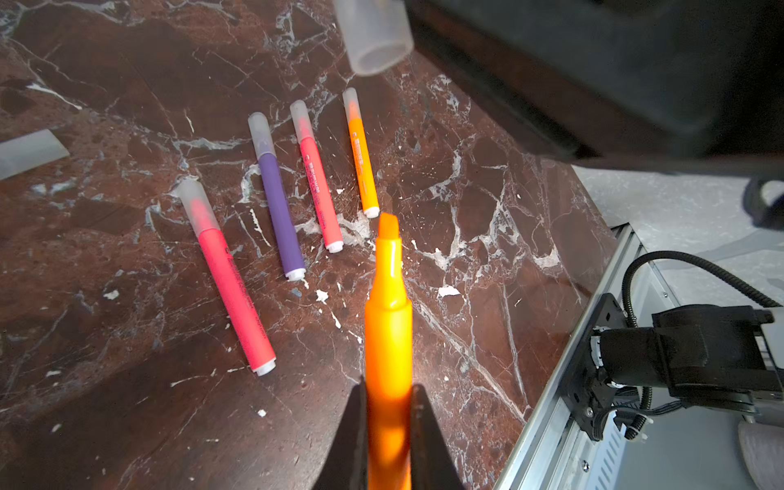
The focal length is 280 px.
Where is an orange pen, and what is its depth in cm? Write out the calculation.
Location: (388, 307)
Edges: (365, 351), (412, 351)
Span in pixels = 412 - 365 = 47 px
Actual span ≈ 1.4 cm
Depth = focal length * actual span / span in pixels = 280 * 1.4 / 47 = 8.3 cm
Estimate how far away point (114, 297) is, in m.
0.167
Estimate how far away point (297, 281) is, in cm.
22.0
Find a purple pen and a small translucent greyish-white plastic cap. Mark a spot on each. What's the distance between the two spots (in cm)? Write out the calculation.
Purple pen: at (292, 261), depth ≈ 21.1 cm
Small translucent greyish-white plastic cap: at (371, 21), depth ≈ 5.8 cm
Difference across the image ≈ 9.1 cm
Depth difference = 21.1 - 5.8 = 15.3 cm
Straight-line distance = sqrt(difference across the image^2 + depth difference^2) = sqrt(9.1^2 + 15.3^2) = 17.8 cm
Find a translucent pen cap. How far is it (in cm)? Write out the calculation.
Location: (300, 118)
Edges: (296, 101), (305, 137)
Span in pixels = sqrt((305 - 296)^2 + (137 - 101)^2) = 37 px
Actual span ≈ 3.4 cm
Depth = focal length * actual span / span in pixels = 280 * 3.4 / 37 = 25.7 cm
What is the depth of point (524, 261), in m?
0.363
